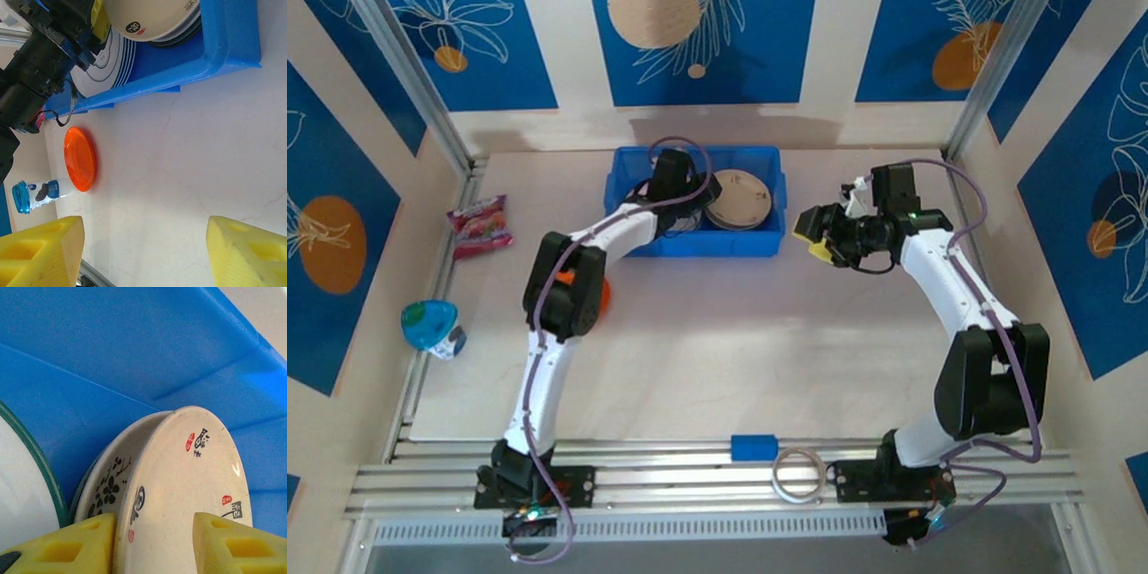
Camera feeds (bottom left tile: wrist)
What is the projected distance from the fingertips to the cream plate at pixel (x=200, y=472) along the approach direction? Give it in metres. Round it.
0.06 metres
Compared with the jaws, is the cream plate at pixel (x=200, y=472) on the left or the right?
Right
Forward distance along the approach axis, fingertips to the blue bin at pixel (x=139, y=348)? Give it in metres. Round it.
0.07 metres
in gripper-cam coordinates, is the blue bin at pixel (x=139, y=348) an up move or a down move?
Up
